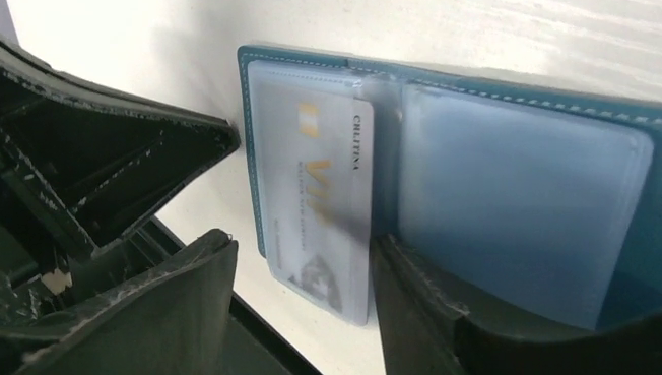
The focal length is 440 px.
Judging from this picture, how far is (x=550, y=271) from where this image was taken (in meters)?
0.11

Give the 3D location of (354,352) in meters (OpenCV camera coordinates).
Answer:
(0.011, 0.076, 0.203)

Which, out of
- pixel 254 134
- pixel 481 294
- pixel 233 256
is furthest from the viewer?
pixel 254 134

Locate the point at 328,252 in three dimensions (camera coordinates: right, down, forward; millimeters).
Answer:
(-1, 24, 165)

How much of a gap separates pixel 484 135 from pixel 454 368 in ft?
0.20

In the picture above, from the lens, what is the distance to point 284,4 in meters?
0.16

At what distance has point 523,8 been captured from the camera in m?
0.10

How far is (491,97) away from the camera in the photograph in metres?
0.11

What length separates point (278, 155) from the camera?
16.9 cm

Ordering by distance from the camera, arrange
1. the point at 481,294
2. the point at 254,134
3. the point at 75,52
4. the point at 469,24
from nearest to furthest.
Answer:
1. the point at 481,294
2. the point at 469,24
3. the point at 254,134
4. the point at 75,52

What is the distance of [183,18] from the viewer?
0.689ft

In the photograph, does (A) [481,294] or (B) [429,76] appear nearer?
(A) [481,294]

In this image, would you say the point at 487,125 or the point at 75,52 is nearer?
the point at 487,125

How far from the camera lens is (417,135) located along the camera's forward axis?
0.405 ft

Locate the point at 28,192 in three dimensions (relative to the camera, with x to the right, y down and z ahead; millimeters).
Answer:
(-105, 2, 145)

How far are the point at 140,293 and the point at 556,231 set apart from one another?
0.09m

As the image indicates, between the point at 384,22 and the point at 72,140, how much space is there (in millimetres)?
120

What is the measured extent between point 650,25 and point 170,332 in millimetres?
114

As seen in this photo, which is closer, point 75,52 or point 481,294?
point 481,294

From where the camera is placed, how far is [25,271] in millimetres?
146

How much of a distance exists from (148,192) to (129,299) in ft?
0.37

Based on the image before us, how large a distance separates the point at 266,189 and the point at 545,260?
0.356 ft

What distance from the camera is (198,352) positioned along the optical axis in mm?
106
